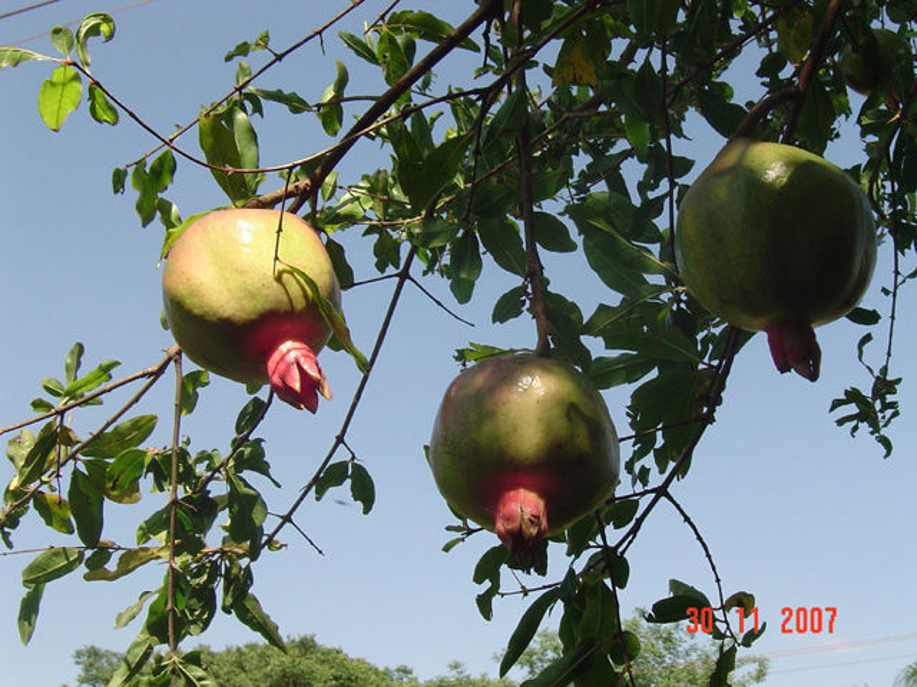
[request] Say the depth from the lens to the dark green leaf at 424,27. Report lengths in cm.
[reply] 63.9 cm
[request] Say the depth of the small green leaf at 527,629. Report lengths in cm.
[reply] 63.1 cm
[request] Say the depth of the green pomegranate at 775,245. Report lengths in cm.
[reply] 48.1 cm
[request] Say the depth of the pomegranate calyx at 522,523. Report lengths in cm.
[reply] 47.6 cm
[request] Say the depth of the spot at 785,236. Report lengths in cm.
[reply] 48.1 cm
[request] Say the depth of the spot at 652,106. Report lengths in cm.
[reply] 59.9 cm
